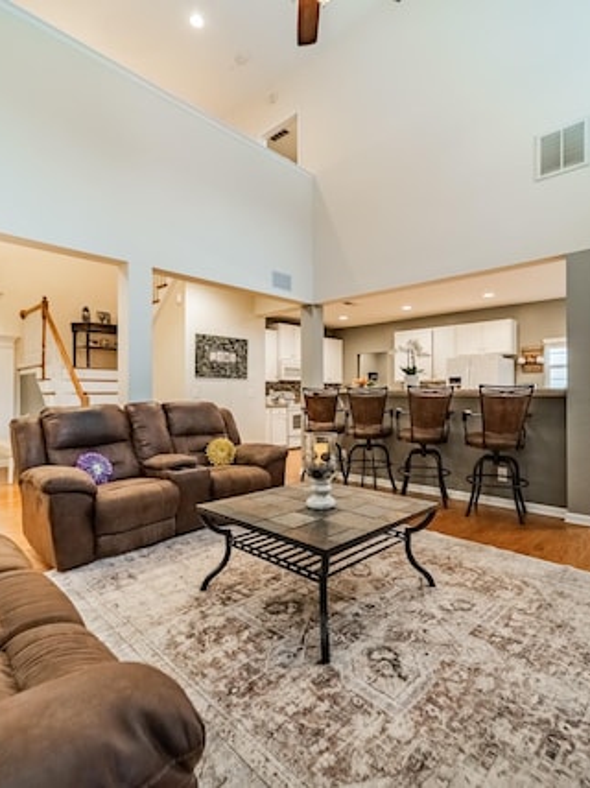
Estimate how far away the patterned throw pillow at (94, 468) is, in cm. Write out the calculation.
Opposite edges: (80, 454), (109, 481)
True size ≈ 28.9 cm
Apparent size = √((109 - 80)² + (481 - 454)²) = 40 px
Focal length ≈ 440 px
Depth = focal length · true size / apparent size = 440 · 28.9 / 40 = 317.9 cm
